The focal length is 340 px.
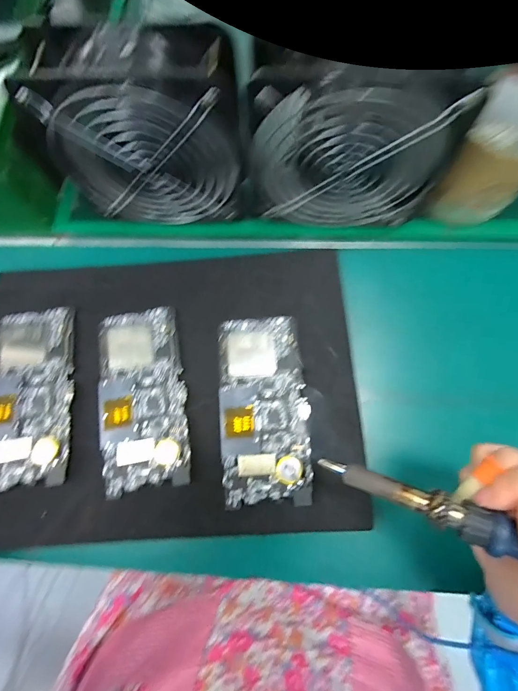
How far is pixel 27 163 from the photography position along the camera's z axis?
11.74 inches

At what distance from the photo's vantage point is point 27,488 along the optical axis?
0.272 metres

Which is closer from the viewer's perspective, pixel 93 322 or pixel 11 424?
pixel 11 424

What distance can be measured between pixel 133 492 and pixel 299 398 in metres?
0.157

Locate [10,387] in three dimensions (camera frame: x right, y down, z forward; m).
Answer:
(-0.218, 0.036, 0.292)

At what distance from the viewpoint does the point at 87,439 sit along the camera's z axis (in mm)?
285

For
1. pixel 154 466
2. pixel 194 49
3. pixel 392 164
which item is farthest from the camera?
pixel 154 466

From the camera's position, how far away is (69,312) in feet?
1.053

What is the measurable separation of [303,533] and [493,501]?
161 millimetres

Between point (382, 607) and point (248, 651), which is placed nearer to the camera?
point (248, 651)

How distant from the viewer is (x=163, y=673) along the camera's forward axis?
0.320 meters

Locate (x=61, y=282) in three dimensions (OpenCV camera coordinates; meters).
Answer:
(-0.197, -0.063, 0.327)

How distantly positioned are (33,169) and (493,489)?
43.1 cm

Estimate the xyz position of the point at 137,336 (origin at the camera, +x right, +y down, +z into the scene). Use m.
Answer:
(-0.113, -0.009, 0.310)

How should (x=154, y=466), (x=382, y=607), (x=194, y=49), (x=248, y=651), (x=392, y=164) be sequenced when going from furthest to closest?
(x=382, y=607) > (x=248, y=651) > (x=154, y=466) > (x=392, y=164) > (x=194, y=49)

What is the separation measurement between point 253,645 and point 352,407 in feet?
0.772

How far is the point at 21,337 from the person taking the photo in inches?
12.19

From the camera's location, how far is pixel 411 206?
11.42 inches

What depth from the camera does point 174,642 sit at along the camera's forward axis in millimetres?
349

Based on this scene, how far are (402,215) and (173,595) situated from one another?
0.474 metres

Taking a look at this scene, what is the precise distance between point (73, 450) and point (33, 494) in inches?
1.67

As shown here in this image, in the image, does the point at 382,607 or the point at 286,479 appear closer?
the point at 286,479

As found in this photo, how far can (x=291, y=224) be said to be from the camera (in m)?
0.326
